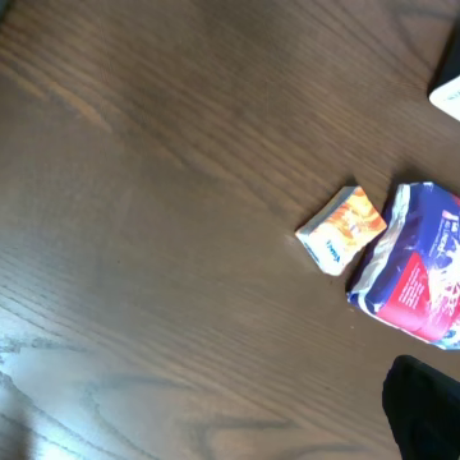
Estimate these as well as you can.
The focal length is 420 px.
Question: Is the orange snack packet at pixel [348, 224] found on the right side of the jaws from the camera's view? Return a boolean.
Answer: True

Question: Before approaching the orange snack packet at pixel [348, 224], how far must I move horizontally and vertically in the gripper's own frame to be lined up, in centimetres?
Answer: Right 15.2 cm and down 9.1 cm.

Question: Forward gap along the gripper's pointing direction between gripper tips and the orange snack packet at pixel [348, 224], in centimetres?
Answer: Approx. 27.7 cm.

